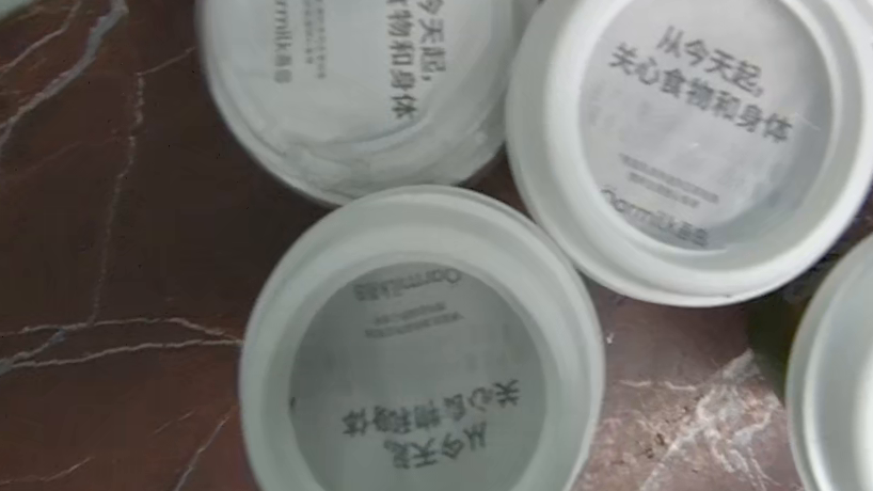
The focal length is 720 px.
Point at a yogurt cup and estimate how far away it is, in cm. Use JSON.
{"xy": [426, 353], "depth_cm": 14.2}
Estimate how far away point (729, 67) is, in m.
0.143
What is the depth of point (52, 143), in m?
0.206
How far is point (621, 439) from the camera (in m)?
0.214
